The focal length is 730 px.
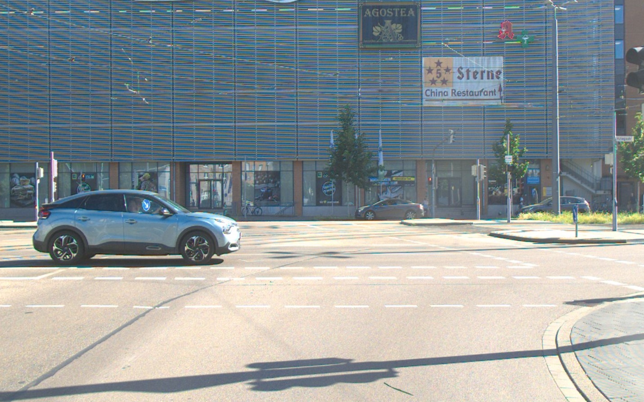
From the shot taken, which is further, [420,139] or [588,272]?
[420,139]

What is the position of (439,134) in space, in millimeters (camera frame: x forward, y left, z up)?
(62104, -10093, 5470)

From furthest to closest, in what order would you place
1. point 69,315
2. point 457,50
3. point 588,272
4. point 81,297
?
point 457,50, point 588,272, point 81,297, point 69,315

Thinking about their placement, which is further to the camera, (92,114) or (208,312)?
(92,114)

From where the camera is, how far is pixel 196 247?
600 inches

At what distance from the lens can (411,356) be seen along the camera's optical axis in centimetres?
704

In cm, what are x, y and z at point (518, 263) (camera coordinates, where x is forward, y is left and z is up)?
(1578, -431, -131)

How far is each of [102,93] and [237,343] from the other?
2341 inches

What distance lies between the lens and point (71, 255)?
15.4 meters

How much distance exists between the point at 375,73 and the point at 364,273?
5018cm

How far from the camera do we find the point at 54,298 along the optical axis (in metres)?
10.5

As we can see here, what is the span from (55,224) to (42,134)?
171 feet

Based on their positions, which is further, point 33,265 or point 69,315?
point 33,265

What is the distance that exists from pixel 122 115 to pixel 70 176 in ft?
22.6

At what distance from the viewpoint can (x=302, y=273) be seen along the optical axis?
1377cm

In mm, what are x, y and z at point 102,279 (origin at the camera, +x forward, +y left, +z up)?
(12746, 3824, -1309)

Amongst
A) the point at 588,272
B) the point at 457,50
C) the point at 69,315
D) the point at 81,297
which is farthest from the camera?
the point at 457,50

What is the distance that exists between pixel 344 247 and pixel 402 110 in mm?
43232

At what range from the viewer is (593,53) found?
61.7m

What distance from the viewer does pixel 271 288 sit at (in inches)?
464

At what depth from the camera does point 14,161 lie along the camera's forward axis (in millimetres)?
63724

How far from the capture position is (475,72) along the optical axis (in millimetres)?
61898

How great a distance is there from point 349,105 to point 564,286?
4302 cm
